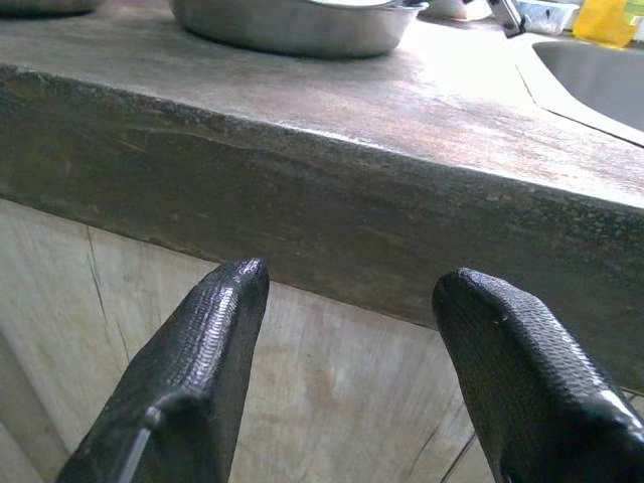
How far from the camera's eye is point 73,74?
0.566 ft

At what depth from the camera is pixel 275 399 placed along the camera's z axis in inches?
11.77

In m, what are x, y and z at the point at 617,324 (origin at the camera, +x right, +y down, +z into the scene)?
(0.111, 0.032, 0.154)

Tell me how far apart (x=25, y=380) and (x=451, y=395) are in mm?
448

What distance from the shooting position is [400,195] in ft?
0.495

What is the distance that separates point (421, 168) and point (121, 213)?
0.148 metres

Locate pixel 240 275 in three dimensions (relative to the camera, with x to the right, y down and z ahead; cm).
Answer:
(-1.8, 0.7, 8.8)

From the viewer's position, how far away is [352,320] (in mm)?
225

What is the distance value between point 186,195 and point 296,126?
0.063 meters

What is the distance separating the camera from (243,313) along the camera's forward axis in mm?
78

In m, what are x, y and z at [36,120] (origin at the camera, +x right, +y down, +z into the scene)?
(-0.130, -0.055, 0.185)

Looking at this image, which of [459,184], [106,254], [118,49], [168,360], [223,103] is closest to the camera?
[168,360]

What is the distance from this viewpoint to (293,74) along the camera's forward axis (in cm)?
21.5

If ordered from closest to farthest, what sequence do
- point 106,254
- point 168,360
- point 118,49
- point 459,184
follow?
point 168,360 → point 459,184 → point 118,49 → point 106,254

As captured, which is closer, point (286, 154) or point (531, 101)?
point (286, 154)

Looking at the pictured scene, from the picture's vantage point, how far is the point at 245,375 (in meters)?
0.079

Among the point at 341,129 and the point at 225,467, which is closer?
the point at 225,467

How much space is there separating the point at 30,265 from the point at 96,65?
18.5 cm

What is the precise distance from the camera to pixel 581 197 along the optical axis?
134 millimetres

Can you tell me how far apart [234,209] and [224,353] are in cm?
12.1

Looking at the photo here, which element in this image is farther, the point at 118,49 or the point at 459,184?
the point at 118,49

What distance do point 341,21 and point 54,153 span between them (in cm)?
16.6

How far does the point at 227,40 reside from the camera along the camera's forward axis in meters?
0.256
